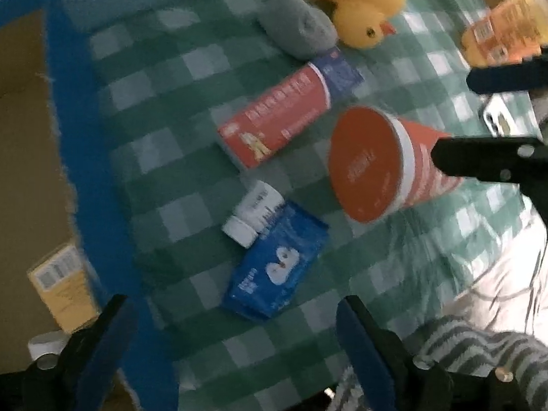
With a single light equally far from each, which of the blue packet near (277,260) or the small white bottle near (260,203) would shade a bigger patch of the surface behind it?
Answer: The blue packet
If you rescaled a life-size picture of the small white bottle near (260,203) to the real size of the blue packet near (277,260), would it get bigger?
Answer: Yes
